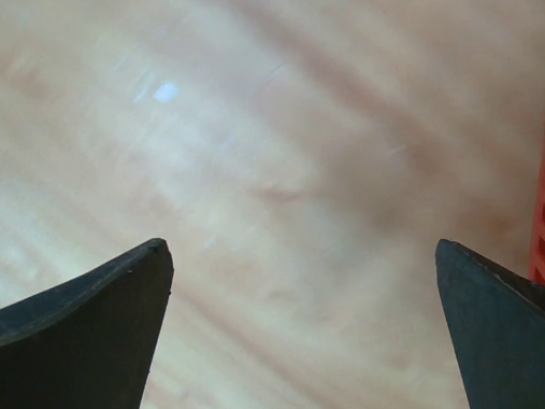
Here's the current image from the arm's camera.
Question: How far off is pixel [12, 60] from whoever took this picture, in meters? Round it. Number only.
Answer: 0.24

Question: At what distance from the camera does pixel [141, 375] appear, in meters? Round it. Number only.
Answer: 0.13

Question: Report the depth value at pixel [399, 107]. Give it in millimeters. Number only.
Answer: 209

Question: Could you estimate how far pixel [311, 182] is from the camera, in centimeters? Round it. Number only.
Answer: 23

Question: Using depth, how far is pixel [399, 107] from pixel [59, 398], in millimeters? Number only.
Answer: 175

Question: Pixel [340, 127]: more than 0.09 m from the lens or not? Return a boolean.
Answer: True

